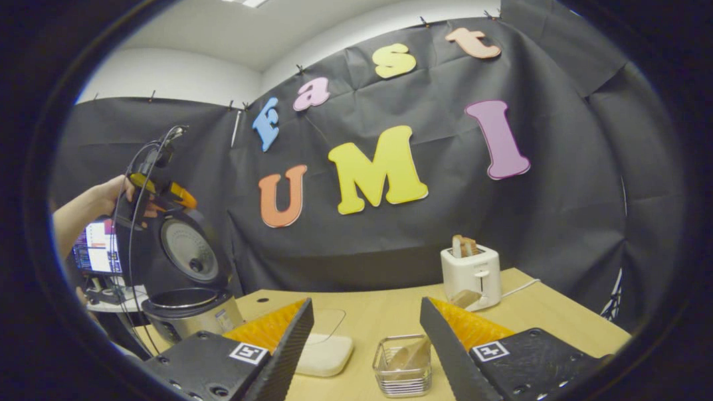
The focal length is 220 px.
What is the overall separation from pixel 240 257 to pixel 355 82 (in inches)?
47.37

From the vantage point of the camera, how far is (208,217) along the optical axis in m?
1.048

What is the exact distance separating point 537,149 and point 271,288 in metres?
1.342

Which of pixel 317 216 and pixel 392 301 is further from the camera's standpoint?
pixel 317 216

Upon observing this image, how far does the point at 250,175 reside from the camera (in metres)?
1.138

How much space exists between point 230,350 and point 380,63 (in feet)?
3.786

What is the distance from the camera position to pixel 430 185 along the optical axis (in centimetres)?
66.6

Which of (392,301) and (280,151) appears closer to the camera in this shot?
(392,301)

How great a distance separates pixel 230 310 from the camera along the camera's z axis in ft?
1.222

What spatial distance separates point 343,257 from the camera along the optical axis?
0.800 m

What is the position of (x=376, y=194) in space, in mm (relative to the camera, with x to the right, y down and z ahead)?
(70, -27, 760)

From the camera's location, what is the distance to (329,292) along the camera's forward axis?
0.842 m

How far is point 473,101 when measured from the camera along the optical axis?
2.027ft

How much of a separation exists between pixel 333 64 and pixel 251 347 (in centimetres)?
133.3

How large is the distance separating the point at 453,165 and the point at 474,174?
73 millimetres

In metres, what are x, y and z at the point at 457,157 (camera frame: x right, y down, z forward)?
(0.314, -0.160, 0.624)

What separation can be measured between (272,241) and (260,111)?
3.185ft

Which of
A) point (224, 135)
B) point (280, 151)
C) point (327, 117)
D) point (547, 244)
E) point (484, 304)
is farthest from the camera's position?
point (224, 135)

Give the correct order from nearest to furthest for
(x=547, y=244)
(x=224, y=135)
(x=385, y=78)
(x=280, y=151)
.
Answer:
(x=547, y=244) → (x=385, y=78) → (x=280, y=151) → (x=224, y=135)

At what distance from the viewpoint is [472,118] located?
0.607m

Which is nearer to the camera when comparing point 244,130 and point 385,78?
point 385,78

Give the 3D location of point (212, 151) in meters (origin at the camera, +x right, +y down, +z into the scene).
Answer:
(-0.924, -0.385, 1.162)

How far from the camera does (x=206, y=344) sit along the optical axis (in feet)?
0.182
